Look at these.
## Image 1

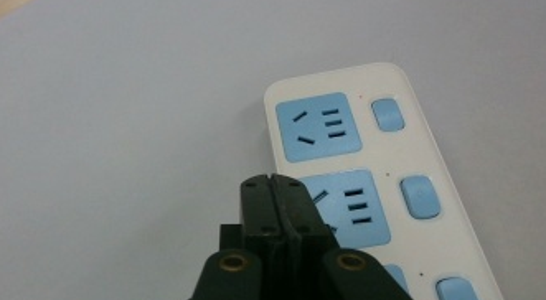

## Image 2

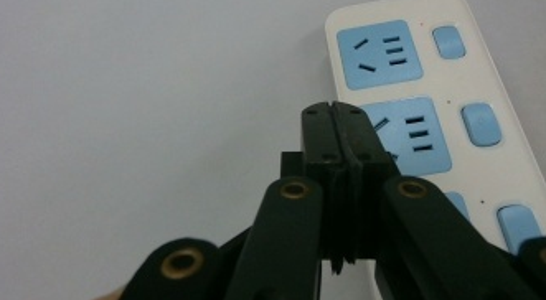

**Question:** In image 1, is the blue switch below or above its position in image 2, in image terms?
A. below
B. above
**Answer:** A.

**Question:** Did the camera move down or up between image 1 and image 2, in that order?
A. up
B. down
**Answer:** B.

